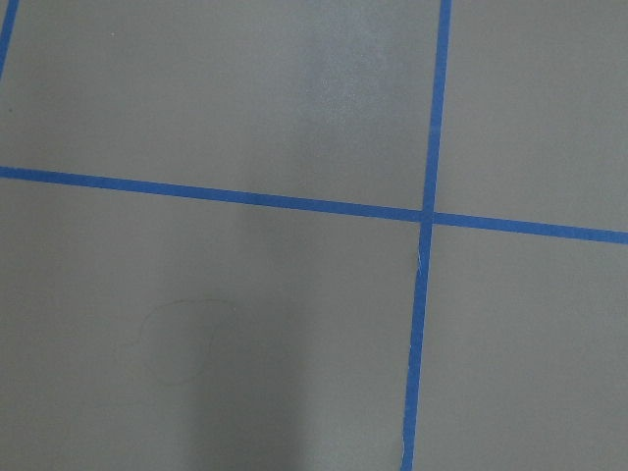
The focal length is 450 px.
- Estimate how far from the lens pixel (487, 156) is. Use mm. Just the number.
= 394
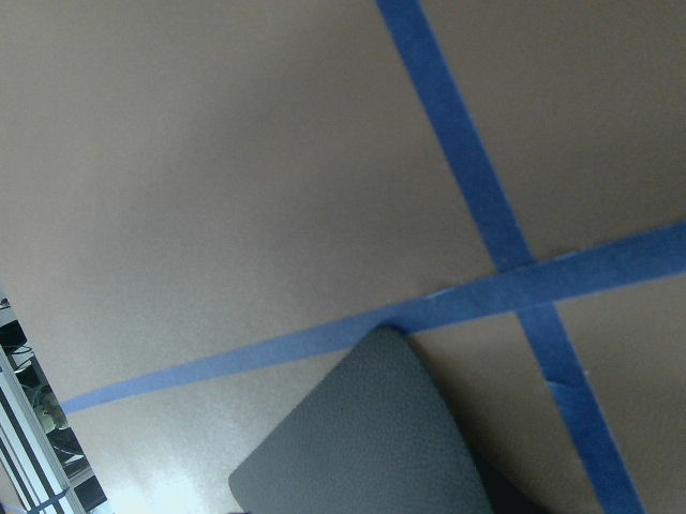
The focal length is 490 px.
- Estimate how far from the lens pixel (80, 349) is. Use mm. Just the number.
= 338
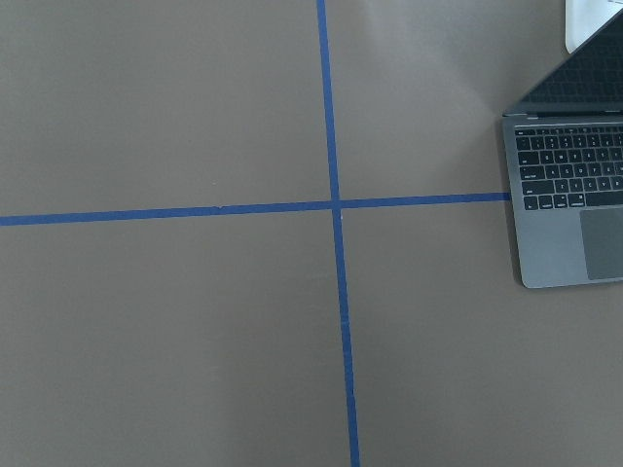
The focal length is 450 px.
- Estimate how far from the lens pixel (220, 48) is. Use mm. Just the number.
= 534
